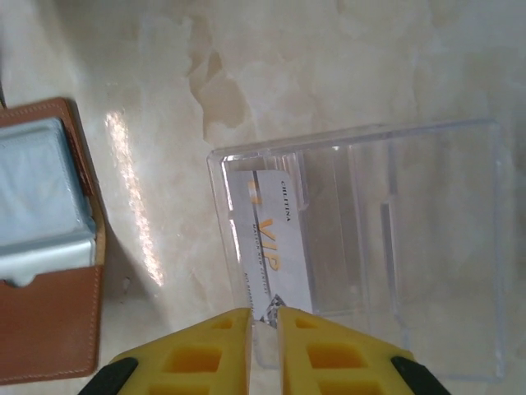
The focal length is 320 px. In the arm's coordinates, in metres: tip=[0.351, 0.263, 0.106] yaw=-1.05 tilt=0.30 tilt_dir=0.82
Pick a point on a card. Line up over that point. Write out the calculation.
Card: at (275, 247)
Going straight down, the gripper lands at: (275, 254)
Offset right in the picture ≈ 0.001 m
Offset up in the picture ≈ 0.003 m
Picture right, in the arm's axes = (cos(yaw), sin(yaw)) = (cos(-1.05), sin(-1.05)) = (0.498, -0.867)
Picture up, in the arm's axes = (-sin(yaw), cos(yaw)) = (0.867, 0.498)
Move = offset right * picture right + offset up * picture up = 0.001 * (0.498, -0.867) + 0.003 * (0.867, 0.498) = (0.003, 0.001) m
Goal = tip + move = (0.351, 0.263) + (0.003, 0.001) = (0.354, 0.264) m
Length of the move = sqrt(0.003^2 + 0.001^2) = 0.003 m
Lined up before moving (within 0.02 m)? 0.003 < 0.02, so yes
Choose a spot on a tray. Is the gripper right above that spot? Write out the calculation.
Tray: at (444, 247)
Going straight down, the gripper lands at: (275, 254)
Offset right in the picture ≈ 0.093 m
Offset up in the picture ≈ -0.005 m (as if seen from straight overhead; perspective puts the point's pixel above the landing spot)
Picture right, in the arm's axes = (cos(yaw), sin(yaw)) = (cos(-1.05), sin(-1.05)) = (0.498, -0.867)
Picture up, in the arm's axes = (-sin(yaw), cos(yaw)) = (0.867, 0.498)
Move = offset right * picture right + offset up * picture up = 0.093 * (0.498, -0.867) + (-0.005) * (0.867, 0.498) = (0.042, -0.083) m
Goal = tip + move = (0.351, 0.263) + (0.042, -0.083) = (0.393, 0.180) m
Length of the move = sqrt(0.042^2 + (-0.083)^2) = 0.093 m
Lined up (within 0.02 m)? 0.093 >= 0.02, so no
